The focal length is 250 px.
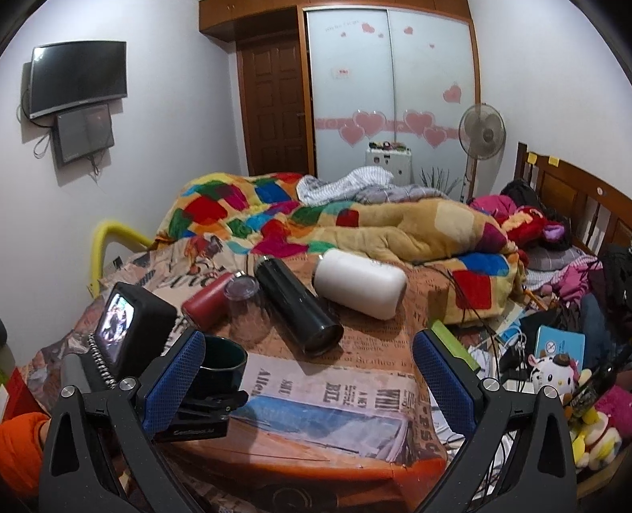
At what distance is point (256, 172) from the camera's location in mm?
2900

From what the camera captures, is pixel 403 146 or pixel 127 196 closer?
pixel 127 196

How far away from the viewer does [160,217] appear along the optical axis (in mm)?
1590

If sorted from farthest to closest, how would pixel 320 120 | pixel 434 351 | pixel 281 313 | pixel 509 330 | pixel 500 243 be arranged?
pixel 320 120 → pixel 500 243 → pixel 509 330 → pixel 281 313 → pixel 434 351

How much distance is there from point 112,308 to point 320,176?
2214 mm

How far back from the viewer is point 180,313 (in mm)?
416

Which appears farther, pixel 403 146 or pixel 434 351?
pixel 403 146

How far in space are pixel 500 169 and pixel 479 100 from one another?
2.329 ft

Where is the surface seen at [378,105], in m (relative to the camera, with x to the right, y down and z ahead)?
(0.539, -1.283, 1.774)

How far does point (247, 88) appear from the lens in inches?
92.05

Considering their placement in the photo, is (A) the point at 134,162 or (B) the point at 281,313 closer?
(B) the point at 281,313

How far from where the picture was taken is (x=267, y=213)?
972mm

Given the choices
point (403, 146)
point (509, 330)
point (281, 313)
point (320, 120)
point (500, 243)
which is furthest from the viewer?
point (320, 120)

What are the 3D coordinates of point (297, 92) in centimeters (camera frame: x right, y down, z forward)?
(-18.9, -181.1, 230.2)

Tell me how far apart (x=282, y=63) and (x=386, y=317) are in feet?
9.539

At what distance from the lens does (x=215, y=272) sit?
61.1 centimetres

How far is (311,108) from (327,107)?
0.446ft

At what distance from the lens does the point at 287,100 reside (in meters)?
2.363

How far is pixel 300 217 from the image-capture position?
90.8 cm

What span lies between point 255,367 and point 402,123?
214.5 centimetres

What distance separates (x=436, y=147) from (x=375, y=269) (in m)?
2.029

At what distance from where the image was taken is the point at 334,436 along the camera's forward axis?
0.232 m

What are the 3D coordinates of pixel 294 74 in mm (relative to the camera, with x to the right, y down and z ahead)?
(-211, -2010, 2185)
